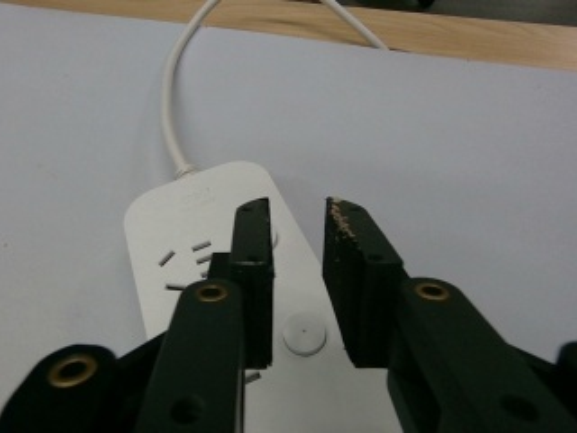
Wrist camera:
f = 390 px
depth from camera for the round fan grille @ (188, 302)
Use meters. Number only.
Round fan grille not visible
Tell me the distance between the camera and the strip @ (181, 235). Use meters. Number only.
0.158
